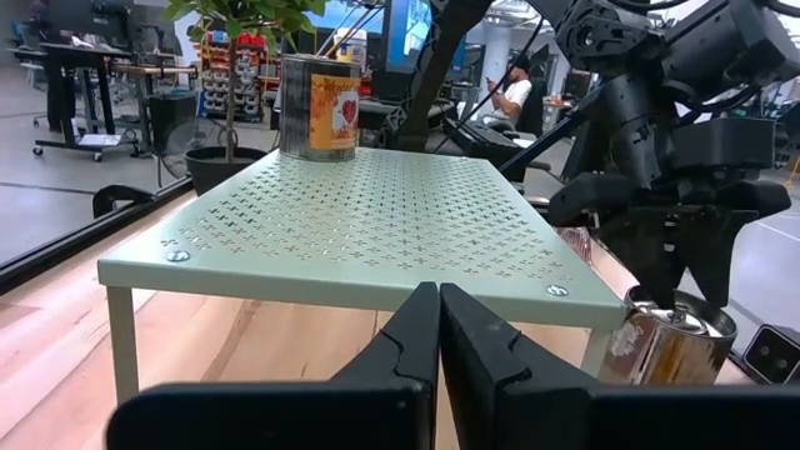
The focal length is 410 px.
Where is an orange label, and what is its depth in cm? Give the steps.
Location: (334, 89)
Edges: (333, 148), (336, 76)
Span in pixels = sqrt((336 - 333)^2 + (148 - 76)^2) = 72 px
Actual span ≈ 6.6 cm
Distance from the camera = focal length * actual span / span in pixels = 410 * 6.6 / 72 = 37.6 cm
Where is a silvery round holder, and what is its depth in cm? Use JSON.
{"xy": [304, 68], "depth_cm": 36.0}
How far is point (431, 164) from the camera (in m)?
0.41
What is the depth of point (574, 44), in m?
0.38
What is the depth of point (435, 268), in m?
0.20
